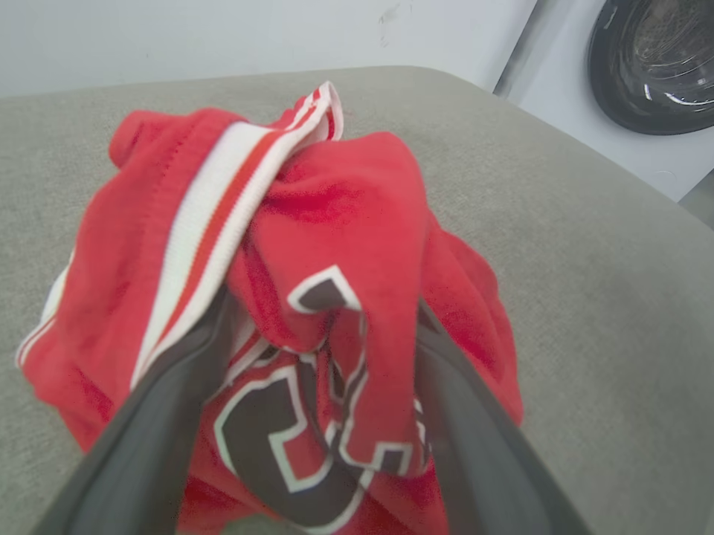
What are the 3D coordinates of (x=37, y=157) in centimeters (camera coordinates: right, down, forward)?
(-19.0, -6.5, 19.5)

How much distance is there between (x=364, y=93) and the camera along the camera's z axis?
372 mm

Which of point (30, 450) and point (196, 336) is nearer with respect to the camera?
point (196, 336)

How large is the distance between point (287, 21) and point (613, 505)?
2.176ft

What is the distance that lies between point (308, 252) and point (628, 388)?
213 millimetres

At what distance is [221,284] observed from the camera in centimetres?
8.6

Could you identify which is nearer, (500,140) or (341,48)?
(500,140)

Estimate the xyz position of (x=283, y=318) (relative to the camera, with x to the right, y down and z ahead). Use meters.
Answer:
(-0.018, 0.012, 0.087)

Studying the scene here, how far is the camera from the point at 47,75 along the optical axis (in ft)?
1.30

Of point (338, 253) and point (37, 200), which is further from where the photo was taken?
point (37, 200)

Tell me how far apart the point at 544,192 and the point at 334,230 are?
0.946 ft

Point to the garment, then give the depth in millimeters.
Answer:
(336,209), 89 millimeters

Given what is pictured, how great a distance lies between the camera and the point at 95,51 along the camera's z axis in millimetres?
413

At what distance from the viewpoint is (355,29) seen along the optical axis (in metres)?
0.63

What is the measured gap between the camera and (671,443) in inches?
7.48

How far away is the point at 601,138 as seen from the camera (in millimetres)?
1137

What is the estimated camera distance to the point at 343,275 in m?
0.08

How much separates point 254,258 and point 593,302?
0.23 meters

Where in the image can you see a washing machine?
(686, 59)
